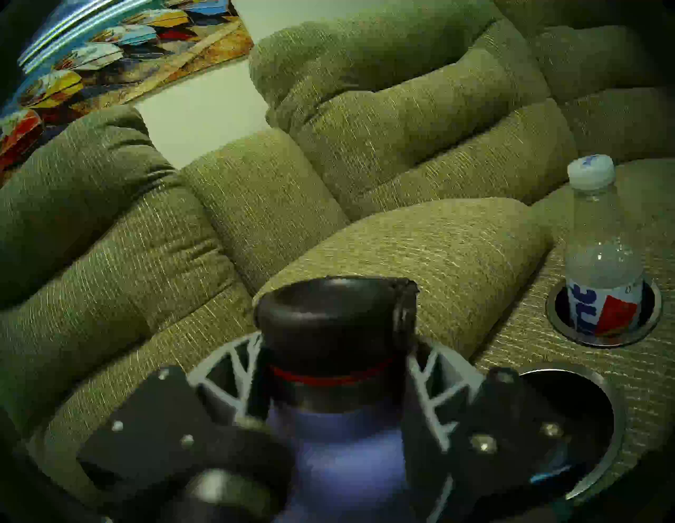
What depth does the camera see the lavender flask at [340, 456] at? Round it.
8 centimetres
What's the depth to the spot at [244, 202]? Round it.
55 centimetres
whether the spot at [377, 62] is farther from the viewer than the spot at [229, 335]
(Y/N)
Y
